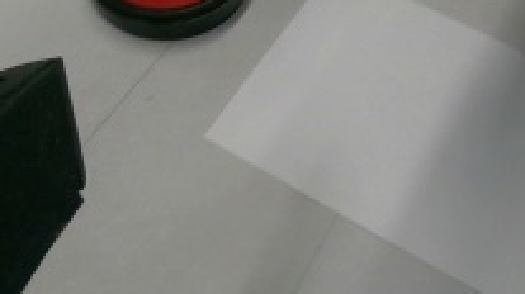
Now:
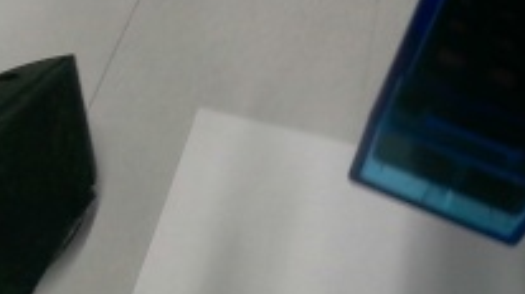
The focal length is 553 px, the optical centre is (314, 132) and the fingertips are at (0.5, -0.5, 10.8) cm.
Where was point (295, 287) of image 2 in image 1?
[373, 92]
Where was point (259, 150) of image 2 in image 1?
[372, 2]
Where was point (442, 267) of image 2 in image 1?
[497, 89]
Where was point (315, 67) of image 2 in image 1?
out of view
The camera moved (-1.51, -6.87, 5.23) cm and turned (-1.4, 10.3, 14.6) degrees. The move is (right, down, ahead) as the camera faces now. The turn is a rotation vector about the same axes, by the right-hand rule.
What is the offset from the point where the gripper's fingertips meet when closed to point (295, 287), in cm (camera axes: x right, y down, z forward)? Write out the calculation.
Same point in image 1: (373, 92)
Lens distortion: small
Corrected for the turn = (373, 92) rotated by (1.4, -10.3, -14.6) degrees = (261, 78)
Parallax in y = 78 - 287 = -209 px
Pixels from centre = 78 - 132 = -54 px
Depth = (focal length * move down - pixels from centre * move ahead) / parallax = (553 * (-6.87) - (-54) * 5.23) / (-209) = (-3799.11 - (-282.42)) / (-209) = -3516.69 / (-209) = 16.8 cm
Right of the camera = (x - centre x) * depth / focal length = (295 - 314) * 16.8 / 553 = -0.6 cm
Down from the camera = (y - centre y) * depth / focal length = (287 - 132) * 16.8 / 553 = 4.7 cm
From the fingertips = (right, down, depth) - fingertips = (-0.6, 4.7, 16.8) - (0.5, -0.5, 10.8) = (-1.1, 5.2, 6.0) cm
Between the fingers? no
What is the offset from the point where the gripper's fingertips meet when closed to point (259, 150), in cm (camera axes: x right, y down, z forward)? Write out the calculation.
Same point in image 1: (372, 2)
Lens distortion: small
Corrected for the turn = (372, 2) rotated by (1.4, -10.3, -14.6) degrees = (237, -10)
Parallax in y = -10 - 150 = -160 px
Pixels from centre = -10 - 132 = -142 px
Depth = (focal length * move down - pixels from centre * move ahead) / parallax = (553 * (-6.87) - (-142) * 5.23) / (-160) = (-3799.11 - (-742.66)) / (-160) = -3056.45 / (-160) = 19.1 cm
Right of the camera = (x - centre x) * depth / focal length = (259 - 314) * 19.1 / 553 = -1.9 cm
Down from the camera = (y - centre y) * depth / focal length = (150 - 132) * 19.1 / 553 = 0.6 cm
From the fingertips = (right, down, depth) - fingertips = (-1.9, 0.6, 19.1) - (0.5, -0.5, 10.8) = (-2.4, 1.1, 8.3) cm
Between the fingers? no
